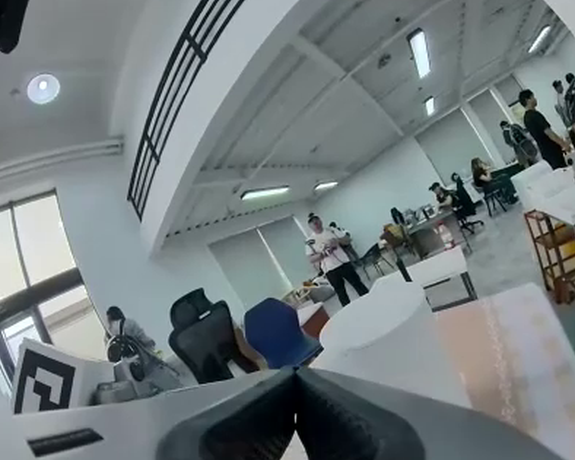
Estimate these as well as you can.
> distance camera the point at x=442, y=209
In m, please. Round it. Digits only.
3.3
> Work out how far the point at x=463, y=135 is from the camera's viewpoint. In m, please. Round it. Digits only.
4.0
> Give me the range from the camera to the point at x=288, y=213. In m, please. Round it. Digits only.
5.8
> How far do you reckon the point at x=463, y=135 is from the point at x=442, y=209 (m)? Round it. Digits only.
2.3
